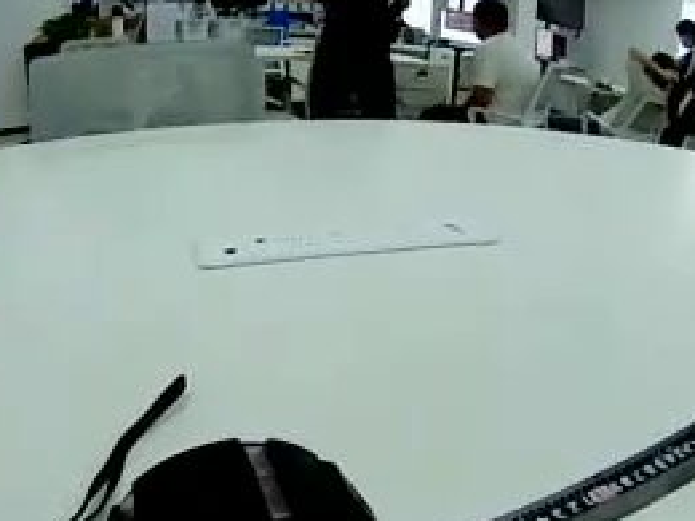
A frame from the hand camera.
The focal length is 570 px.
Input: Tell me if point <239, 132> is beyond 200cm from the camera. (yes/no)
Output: No
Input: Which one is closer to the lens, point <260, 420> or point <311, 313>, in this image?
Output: point <260, 420>
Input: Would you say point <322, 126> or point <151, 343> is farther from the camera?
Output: point <322, 126>
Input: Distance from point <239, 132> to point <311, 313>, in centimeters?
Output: 67.0
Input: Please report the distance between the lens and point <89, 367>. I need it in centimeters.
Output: 31.8
